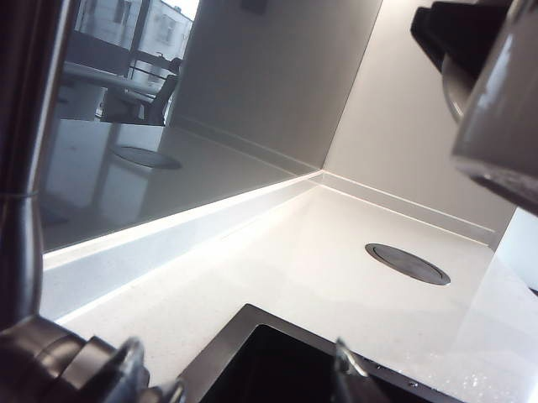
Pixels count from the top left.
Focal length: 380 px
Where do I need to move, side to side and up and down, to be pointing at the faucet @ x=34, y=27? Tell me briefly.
You'd go 8.6 centimeters left and 6.7 centimeters up.

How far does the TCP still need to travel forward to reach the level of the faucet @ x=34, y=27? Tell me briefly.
Approx. 9.9 centimeters.

